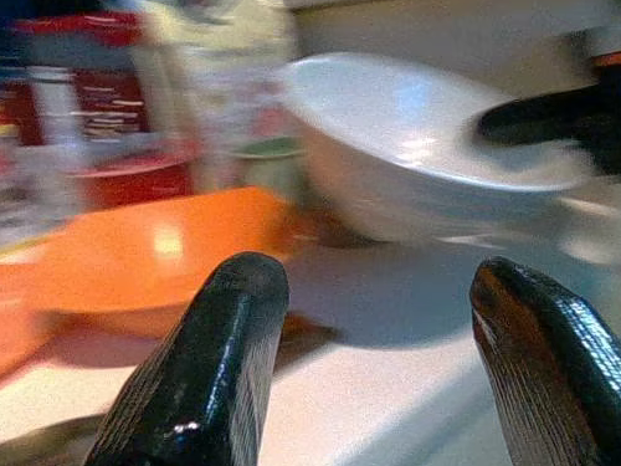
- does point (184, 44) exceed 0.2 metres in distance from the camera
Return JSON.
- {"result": true}
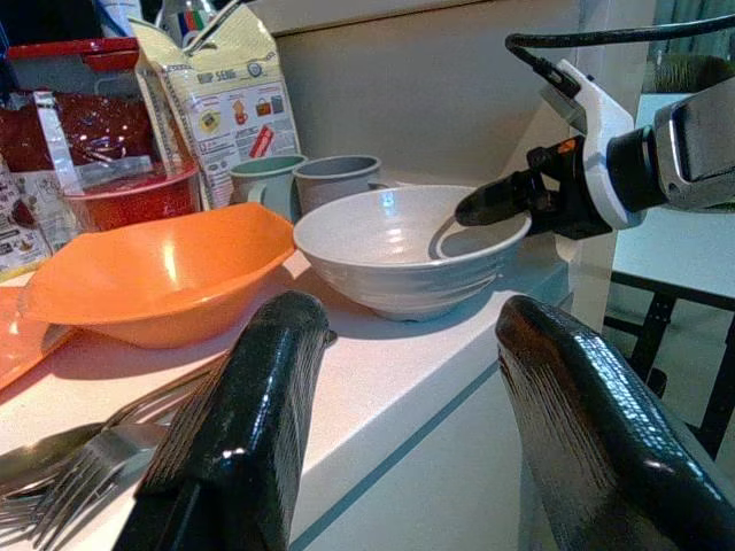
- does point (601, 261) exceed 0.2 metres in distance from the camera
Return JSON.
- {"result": true}
